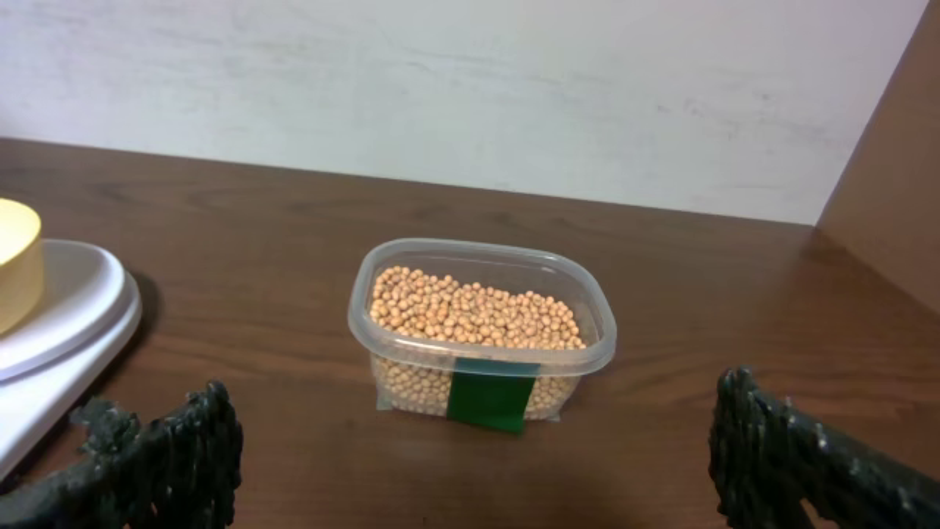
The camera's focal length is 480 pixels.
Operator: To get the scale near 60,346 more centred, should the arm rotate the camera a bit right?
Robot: no
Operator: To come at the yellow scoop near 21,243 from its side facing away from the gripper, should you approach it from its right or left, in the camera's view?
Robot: left
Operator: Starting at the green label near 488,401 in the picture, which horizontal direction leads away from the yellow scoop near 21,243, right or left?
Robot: right
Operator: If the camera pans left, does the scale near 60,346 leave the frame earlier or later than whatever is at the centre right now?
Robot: later
